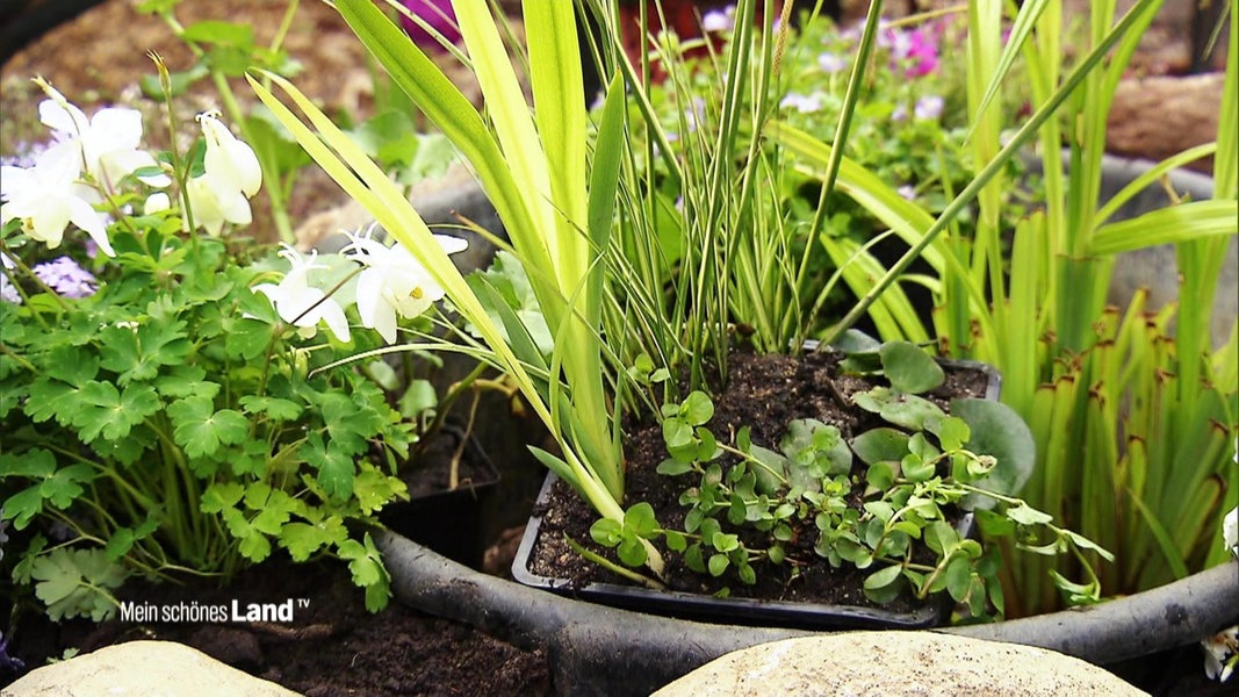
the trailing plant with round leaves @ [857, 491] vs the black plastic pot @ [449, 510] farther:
the black plastic pot
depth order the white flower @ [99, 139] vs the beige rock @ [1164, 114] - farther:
the beige rock
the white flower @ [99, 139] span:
62 mm
